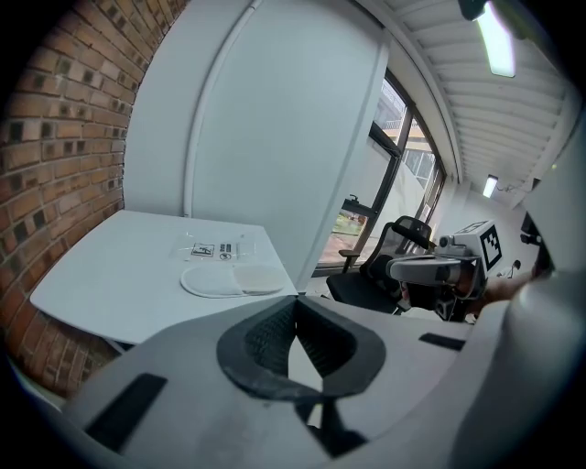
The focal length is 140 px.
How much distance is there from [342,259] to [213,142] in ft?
6.46

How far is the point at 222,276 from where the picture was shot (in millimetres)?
367

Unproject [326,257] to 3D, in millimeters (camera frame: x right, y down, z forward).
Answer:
(435, 359, 1839)

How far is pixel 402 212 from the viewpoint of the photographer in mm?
2020

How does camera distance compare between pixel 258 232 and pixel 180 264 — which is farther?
pixel 258 232

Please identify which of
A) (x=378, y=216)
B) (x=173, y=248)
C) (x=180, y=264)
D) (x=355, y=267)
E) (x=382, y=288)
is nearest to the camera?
(x=180, y=264)

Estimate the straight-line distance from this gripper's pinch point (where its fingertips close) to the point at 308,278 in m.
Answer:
1.17

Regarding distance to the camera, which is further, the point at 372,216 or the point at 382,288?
the point at 372,216

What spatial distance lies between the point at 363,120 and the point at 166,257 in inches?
49.84

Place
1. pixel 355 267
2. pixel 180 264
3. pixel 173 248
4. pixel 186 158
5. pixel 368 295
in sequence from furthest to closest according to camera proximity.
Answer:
pixel 355 267
pixel 368 295
pixel 186 158
pixel 173 248
pixel 180 264

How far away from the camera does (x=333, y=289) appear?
958 millimetres

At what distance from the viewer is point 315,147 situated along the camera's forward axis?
76.1cm

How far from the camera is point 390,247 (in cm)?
107.7

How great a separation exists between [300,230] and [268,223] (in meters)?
0.24

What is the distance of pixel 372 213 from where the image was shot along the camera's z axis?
1631mm

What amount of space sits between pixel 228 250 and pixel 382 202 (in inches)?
71.30

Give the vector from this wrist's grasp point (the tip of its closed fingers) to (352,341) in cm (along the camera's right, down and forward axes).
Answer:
(1.8, -0.4, -6.0)

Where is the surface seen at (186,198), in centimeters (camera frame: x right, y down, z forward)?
(-55.4, -17.1, 59.4)

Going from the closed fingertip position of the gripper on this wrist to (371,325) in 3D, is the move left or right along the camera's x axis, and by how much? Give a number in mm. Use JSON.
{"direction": "right", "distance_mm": 30}

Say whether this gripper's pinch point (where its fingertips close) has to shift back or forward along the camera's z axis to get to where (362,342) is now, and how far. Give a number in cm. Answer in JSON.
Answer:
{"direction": "back", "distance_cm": 6.4}

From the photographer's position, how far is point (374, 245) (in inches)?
77.41

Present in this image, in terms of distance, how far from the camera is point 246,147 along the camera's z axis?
628mm

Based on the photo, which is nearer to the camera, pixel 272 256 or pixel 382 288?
pixel 272 256

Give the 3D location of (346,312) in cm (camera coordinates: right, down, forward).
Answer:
(3.1, 4.8, 7.2)

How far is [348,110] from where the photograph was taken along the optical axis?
2.321ft

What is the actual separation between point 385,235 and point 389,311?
65.2 cm

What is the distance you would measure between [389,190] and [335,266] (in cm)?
122.8
